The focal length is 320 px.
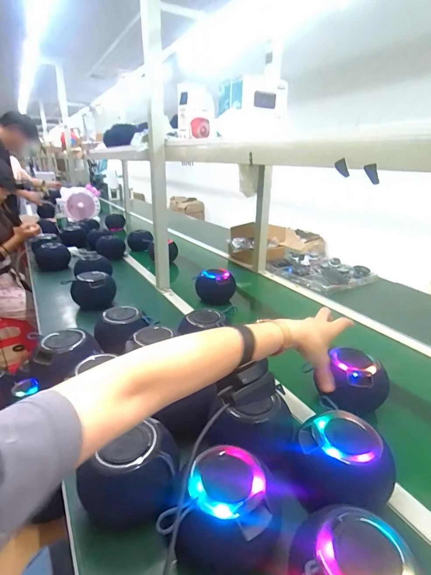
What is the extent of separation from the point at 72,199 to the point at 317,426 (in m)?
2.313

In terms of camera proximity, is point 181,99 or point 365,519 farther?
point 181,99

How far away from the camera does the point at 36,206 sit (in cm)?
254.5

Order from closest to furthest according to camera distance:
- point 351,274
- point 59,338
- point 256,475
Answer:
point 256,475
point 59,338
point 351,274

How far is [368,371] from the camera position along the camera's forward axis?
0.588 meters

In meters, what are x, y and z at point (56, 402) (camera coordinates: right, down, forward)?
(-0.128, 0.092, 0.260)

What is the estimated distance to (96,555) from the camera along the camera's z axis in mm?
408

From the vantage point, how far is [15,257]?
69.96 inches

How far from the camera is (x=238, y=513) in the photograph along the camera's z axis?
1.148 ft

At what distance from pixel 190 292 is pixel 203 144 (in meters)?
0.740

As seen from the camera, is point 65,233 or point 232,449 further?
point 65,233

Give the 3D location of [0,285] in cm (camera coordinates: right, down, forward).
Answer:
(-108.2, -1.0, 162.3)

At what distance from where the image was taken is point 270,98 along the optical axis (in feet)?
3.313

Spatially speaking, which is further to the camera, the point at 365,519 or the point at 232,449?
the point at 232,449

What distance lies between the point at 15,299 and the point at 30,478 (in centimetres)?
165.6

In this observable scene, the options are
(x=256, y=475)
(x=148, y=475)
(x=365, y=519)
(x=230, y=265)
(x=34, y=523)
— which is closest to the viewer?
(x=365, y=519)

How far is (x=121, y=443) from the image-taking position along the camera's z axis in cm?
42.9

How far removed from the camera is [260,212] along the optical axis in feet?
4.378

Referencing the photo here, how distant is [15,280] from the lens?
1.694 metres

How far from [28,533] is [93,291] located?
627 millimetres

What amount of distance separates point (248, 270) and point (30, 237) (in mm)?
1145

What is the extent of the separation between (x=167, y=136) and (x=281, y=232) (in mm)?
762

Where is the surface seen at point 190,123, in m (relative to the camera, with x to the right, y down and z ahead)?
(-0.078, -0.514, 1.013)
